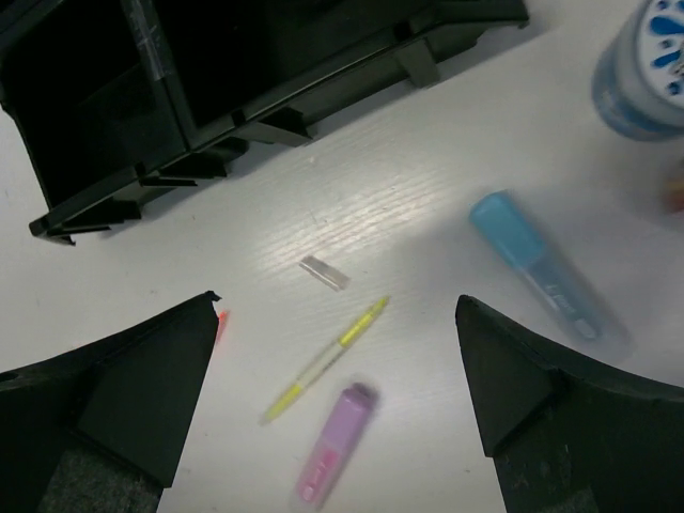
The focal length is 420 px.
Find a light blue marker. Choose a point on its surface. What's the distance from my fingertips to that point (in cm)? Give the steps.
Where the fingertips would meet: at (334, 307), depth ≈ 14.9 cm
Light blue marker: at (497, 218), depth ≈ 23.4 cm
Forward = object depth - fingertip depth = 23.4 - 14.9 = 8.5 cm
Right of the fingertips ≈ 8.7 cm
Down from the fingertips ≈ -3.9 cm
Distance = sqrt(forward^2 + right^2 + down^2) = sqrt(8.5^2 + 8.7^2 + (-3.9)^2) = 12.8 cm
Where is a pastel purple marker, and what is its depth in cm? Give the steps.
Pixel: (347, 421)
Edges: (316, 441), (348, 457)
Apparent size = sqrt((348 - 316)^2 + (457 - 441)^2) = 36 px
Physical size ≈ 2.6 cm
Distance from the camera = focal length * physical size / apparent size = 420 * 2.6 / 36 = 30.3 cm
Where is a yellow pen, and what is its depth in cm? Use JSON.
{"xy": [336, 350], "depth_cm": 29.7}
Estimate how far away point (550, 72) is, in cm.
23.0
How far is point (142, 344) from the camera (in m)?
0.10
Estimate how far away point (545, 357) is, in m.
0.09
